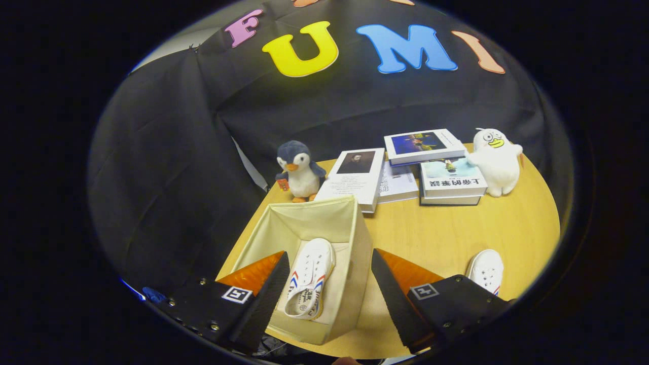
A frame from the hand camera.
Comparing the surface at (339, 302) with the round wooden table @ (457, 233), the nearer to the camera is the surface at (339, 302).
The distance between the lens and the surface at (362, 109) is 642 millimetres.
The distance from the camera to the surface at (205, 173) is 748 millimetres.
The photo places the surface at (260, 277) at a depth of 96 millimetres.
